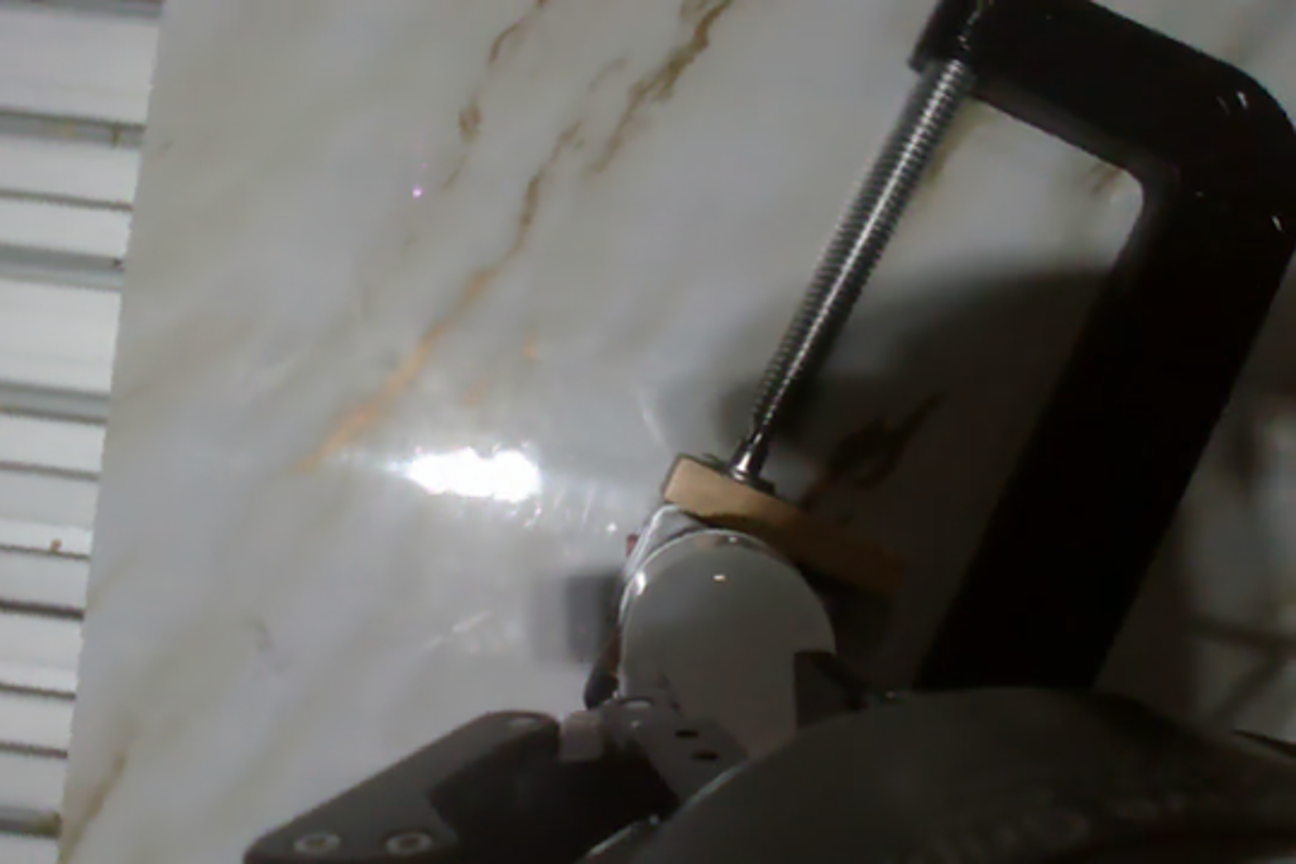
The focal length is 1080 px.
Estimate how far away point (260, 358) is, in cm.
36.3
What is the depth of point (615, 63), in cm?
36.1
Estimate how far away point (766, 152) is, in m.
0.358
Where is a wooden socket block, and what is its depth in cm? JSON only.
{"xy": [738, 507], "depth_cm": 32.9}
